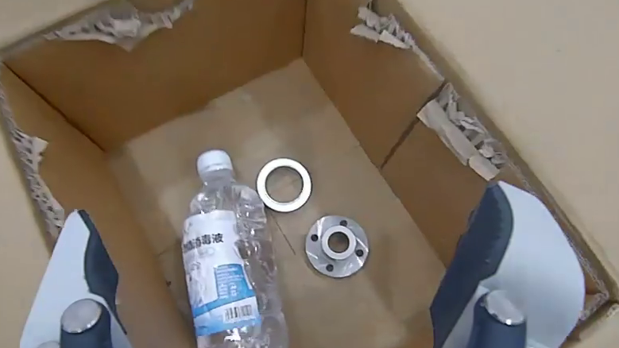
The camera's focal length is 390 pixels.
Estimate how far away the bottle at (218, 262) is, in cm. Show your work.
Real span ≈ 6.8 cm
Endpoints: (184, 268), (272, 253)
Apparent span = sqrt((272 - 184)^2 + (268 - 253)^2) = 89 px
Distance = focal length * real span / apparent span = 390 * 6.8 / 89 = 29.8 cm
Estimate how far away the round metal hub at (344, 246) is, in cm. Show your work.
Real span ≈ 5.6 cm
Endpoints: (305, 246), (368, 246)
Apparent span = 368 - 305 = 63 px
Distance = focal length * real span / apparent span = 390 * 5.6 / 63 = 34.7 cm
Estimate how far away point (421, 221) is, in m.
0.34
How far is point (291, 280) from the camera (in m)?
0.34
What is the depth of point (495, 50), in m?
0.21
